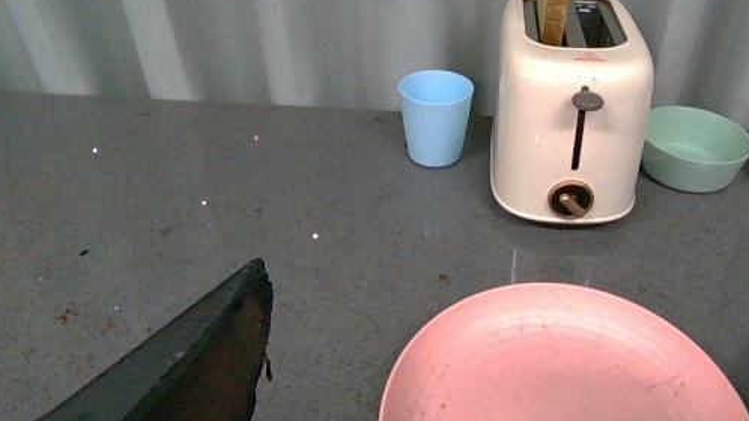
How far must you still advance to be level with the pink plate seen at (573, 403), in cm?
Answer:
18.8 cm
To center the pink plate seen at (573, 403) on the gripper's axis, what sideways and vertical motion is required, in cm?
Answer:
6.6 cm to the right, then 27.6 cm down
